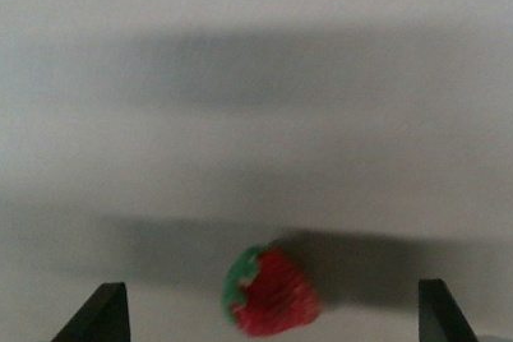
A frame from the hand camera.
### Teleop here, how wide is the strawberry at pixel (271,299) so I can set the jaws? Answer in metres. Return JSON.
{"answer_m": 0.034}

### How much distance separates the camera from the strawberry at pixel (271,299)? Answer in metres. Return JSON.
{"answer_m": 0.185}

